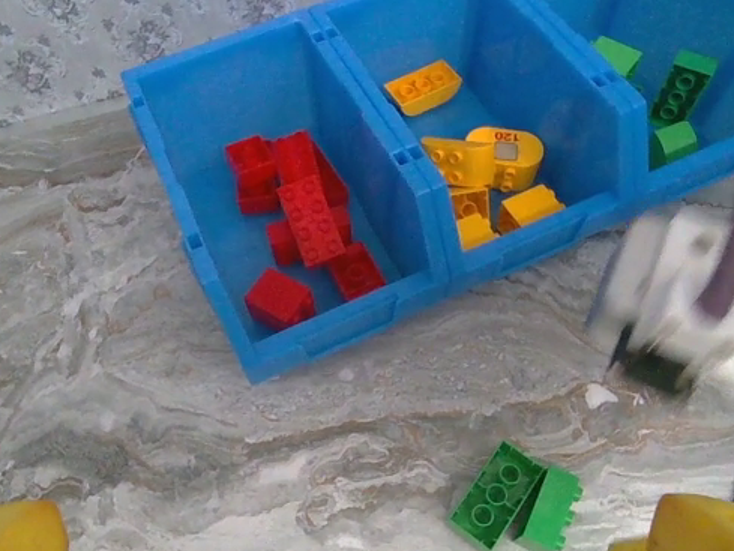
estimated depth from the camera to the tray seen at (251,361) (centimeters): 37.6
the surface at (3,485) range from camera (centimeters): 39.2
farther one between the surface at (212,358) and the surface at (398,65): surface at (398,65)
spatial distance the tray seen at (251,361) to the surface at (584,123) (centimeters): 29.3
